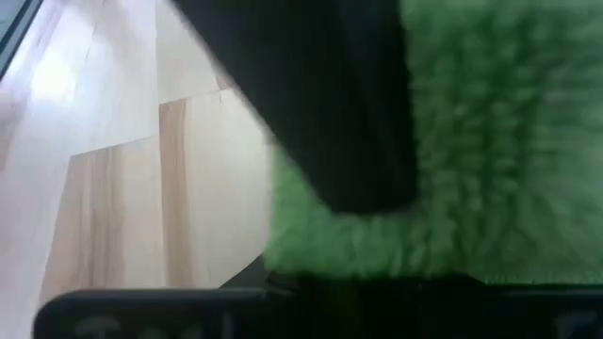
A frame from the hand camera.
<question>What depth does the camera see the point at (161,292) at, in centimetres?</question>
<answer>3.5 centimetres</answer>
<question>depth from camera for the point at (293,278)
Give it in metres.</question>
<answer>0.061 metres</answer>
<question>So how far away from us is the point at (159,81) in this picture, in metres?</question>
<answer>0.189 metres</answer>
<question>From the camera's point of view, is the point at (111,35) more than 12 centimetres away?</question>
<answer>yes</answer>
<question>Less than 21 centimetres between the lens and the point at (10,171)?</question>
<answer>yes</answer>
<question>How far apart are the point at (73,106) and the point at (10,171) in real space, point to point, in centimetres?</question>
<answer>4.9 centimetres</answer>
